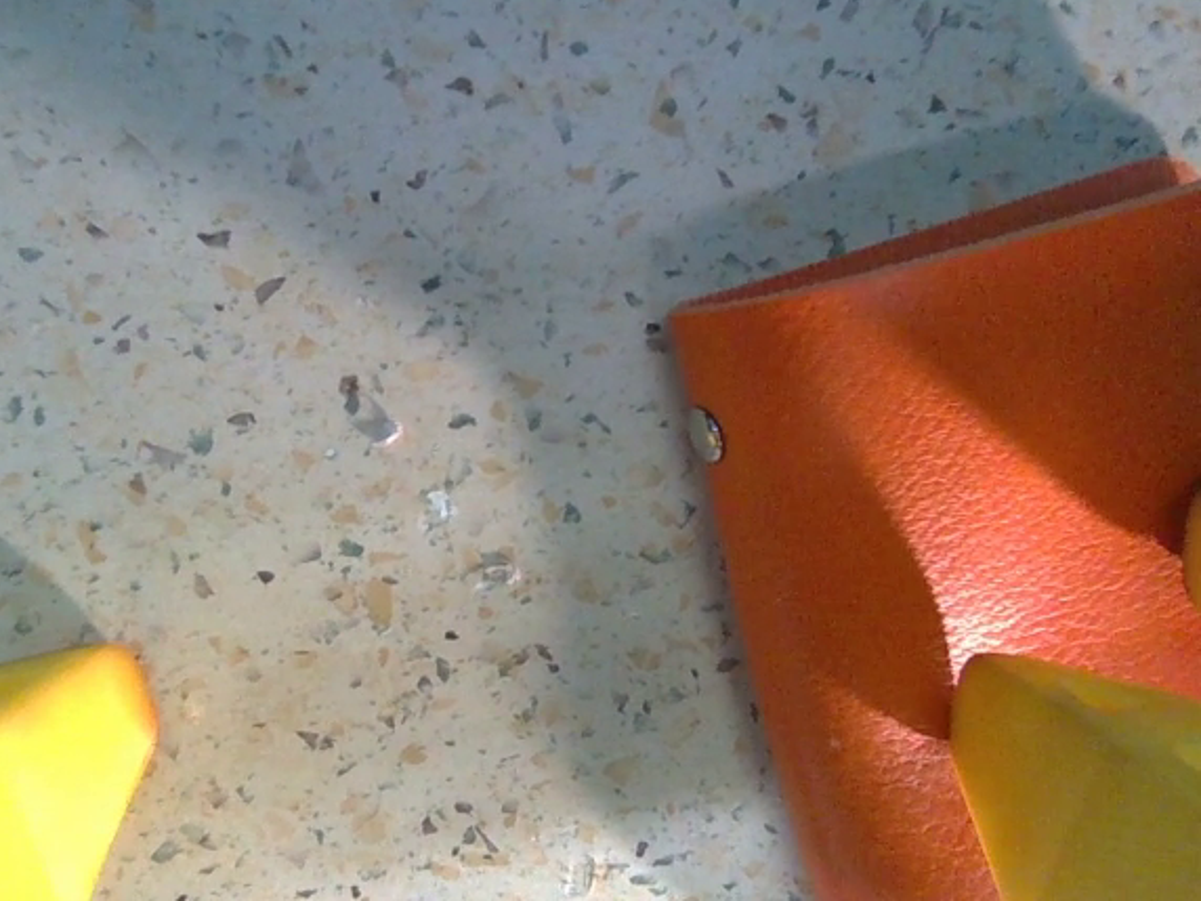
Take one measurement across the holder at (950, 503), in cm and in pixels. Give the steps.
Actual span ≈ 5.2 cm
Edge pixels: (732, 609), (1186, 504)
Apparent span = √((1186 − 732)² + (609 − 504)²) = 466 px
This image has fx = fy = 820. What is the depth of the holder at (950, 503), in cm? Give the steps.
Depth = focal length × actual span ÷ apparent span = 820 × 5.2 ÷ 466 = 9.2 cm
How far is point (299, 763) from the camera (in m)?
0.10
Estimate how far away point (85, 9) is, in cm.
8.2
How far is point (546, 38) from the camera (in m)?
0.09
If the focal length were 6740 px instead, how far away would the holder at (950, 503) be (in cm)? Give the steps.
Depth = focal length × actual span ÷ apparent span = 6740 × 5.2 ÷ 466 = 75.2 cm
